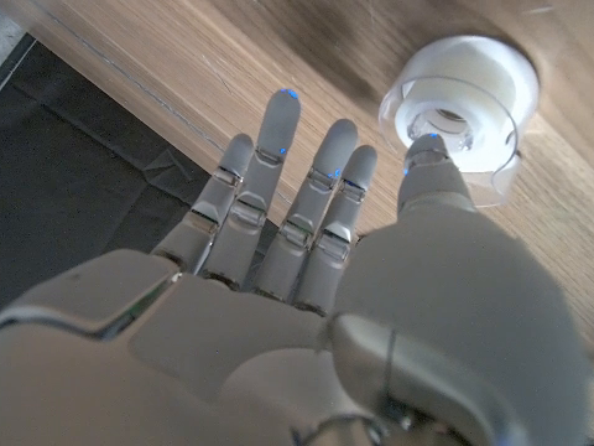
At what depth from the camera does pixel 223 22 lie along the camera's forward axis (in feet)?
0.629

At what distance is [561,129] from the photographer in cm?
12.3

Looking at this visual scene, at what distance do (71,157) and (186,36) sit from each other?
24.38 inches

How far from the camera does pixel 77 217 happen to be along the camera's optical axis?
0.641m

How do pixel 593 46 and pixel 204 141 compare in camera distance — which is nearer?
pixel 593 46

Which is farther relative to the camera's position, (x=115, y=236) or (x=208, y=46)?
(x=115, y=236)

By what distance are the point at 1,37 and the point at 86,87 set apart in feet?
0.608

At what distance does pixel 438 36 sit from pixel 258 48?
0.119 m

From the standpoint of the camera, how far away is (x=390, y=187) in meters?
0.239

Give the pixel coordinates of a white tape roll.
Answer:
[464, 105]

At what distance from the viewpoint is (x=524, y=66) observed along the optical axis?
109 mm

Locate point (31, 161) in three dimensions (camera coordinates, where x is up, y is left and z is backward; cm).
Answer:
(13.4, 63.3, -62.5)

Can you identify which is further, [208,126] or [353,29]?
[208,126]

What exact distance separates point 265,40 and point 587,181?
18.5cm

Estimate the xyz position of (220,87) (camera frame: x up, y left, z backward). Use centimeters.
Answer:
(12.2, 7.5, -27.0)

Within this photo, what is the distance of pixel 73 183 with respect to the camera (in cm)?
64.5

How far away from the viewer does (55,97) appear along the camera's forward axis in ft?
2.123

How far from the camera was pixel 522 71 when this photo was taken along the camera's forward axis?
4.30 inches
